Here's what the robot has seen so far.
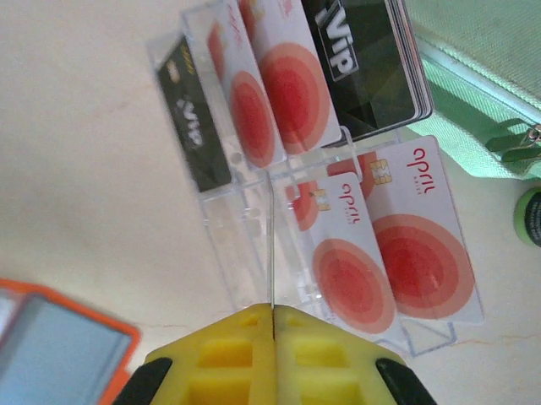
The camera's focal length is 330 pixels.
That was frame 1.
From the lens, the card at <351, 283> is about 6.8 inches away.
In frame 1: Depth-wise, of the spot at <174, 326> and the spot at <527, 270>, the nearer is the spot at <174, 326>.
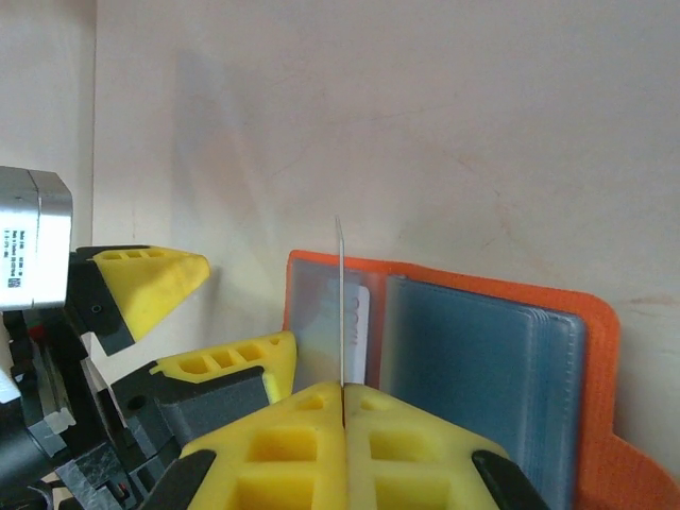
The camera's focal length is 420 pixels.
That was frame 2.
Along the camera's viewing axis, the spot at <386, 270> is 6.2 inches out.
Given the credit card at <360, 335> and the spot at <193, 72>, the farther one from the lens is the spot at <193, 72>.
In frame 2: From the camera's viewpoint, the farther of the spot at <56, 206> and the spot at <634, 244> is the spot at <56, 206>.
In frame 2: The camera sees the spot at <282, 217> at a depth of 8.4 inches.
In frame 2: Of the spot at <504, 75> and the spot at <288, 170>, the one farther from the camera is the spot at <288, 170>.
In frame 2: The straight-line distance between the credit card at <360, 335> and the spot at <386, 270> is 1.1 inches.
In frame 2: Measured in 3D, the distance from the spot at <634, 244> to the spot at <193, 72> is 11.7 inches.
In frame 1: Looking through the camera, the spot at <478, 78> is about 6.6 inches away.
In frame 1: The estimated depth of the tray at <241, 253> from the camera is 9.3 inches.
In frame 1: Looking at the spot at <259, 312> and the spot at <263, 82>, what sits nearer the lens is the spot at <259, 312>.
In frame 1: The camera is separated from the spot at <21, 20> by 8.3 inches.
